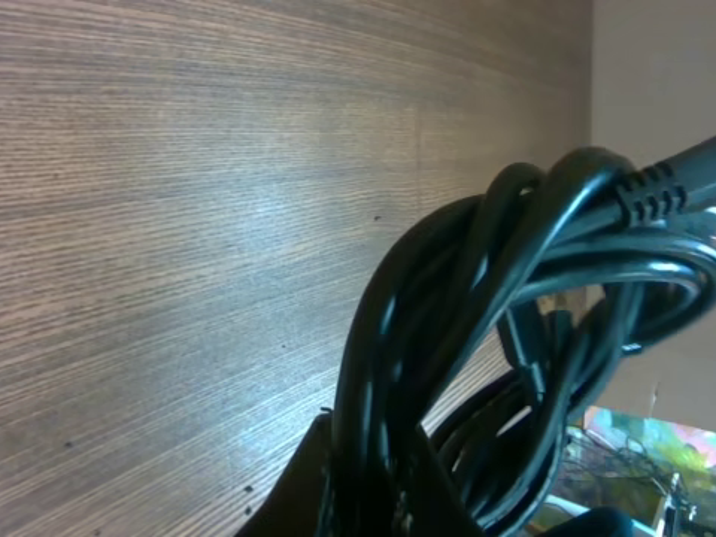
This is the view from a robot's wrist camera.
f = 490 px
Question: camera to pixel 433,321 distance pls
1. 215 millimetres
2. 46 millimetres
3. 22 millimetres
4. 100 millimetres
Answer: 4

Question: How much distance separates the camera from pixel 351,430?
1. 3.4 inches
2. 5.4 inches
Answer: 1

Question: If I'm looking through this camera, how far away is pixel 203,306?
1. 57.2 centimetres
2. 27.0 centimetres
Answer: 2

